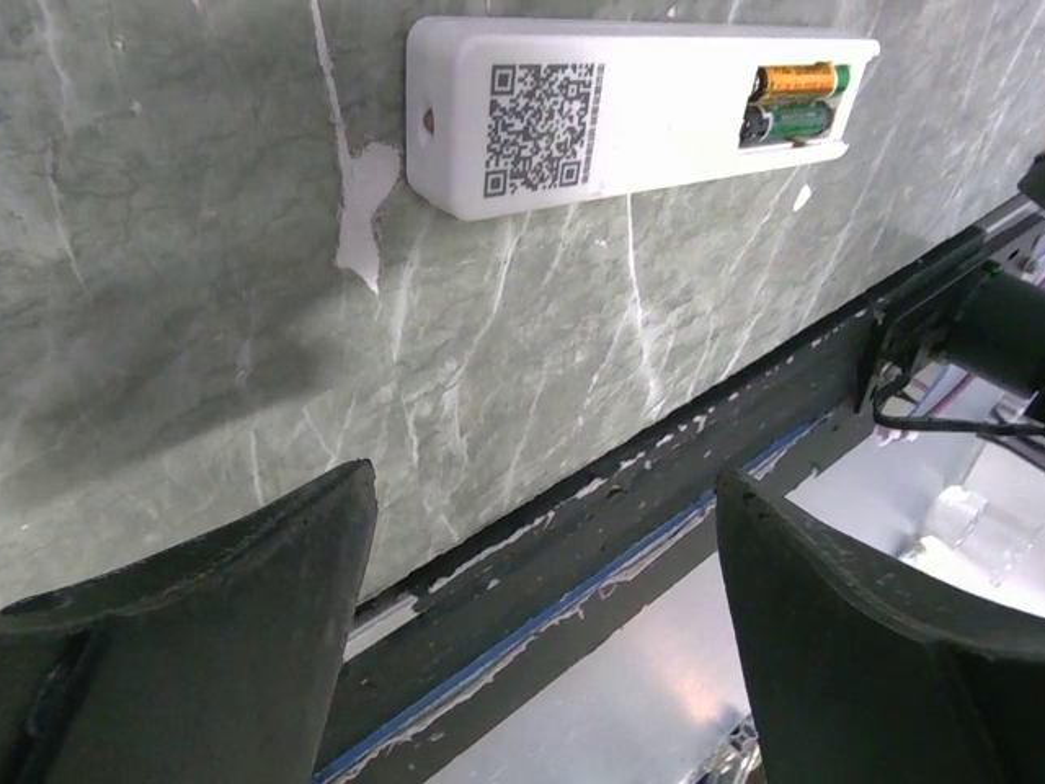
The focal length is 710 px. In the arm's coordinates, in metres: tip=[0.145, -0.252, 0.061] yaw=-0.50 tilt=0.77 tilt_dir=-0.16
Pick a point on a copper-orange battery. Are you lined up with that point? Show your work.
Copper-orange battery: at (815, 80)
Spot straight below the gripper: (408, 369)
Gap right in the image ≈ 0.125 m
Gap up in the image ≈ 0.056 m
Image right, in the arm's axes = (cos(yaw), sin(yaw)) = (cos(-0.50), sin(-0.50)) = (0.878, -0.479)
Image up, in the arm's axes = (-sin(yaw), cos(yaw)) = (0.479, 0.878)
Move = gap right × image right + gap up × image up = 0.125 × (0.878, -0.479) + 0.056 × (0.479, 0.878) = (0.137, -0.011) m
Target = tip + move = (0.145, -0.252) + (0.137, -0.011) = (0.282, -0.263) m
Distance to move = √(0.137² + (-0.011)²) = 0.137 m
Lined up (within 0.02 m)? 0.137 ≥ 0.02, so no
